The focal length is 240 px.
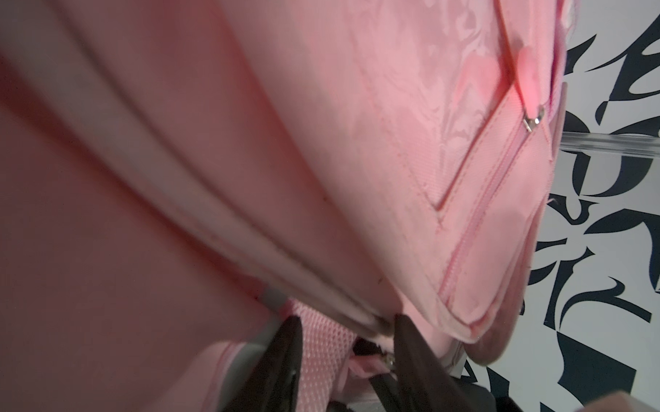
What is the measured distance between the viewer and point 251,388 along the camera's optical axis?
65mm

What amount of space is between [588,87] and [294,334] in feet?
2.472

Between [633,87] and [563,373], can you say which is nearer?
[633,87]

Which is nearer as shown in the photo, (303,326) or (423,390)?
(423,390)

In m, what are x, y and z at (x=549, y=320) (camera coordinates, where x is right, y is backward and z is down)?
(0.565, -0.608, 0.275)

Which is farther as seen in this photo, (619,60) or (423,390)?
(619,60)

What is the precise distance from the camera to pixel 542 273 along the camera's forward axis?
0.634m

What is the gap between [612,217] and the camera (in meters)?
0.568

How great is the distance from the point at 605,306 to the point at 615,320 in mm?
29

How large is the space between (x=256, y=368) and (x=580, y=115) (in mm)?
853

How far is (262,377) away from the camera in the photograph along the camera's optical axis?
2.65 inches

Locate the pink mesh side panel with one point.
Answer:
[320,353]

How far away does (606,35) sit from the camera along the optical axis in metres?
0.379

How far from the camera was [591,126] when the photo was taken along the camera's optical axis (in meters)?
0.579

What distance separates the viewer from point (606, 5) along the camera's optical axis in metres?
0.339

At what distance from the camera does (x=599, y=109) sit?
0.523 metres

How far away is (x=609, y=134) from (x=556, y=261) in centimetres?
33.7

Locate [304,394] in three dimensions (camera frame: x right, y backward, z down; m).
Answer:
(-0.009, -0.099, 0.068)
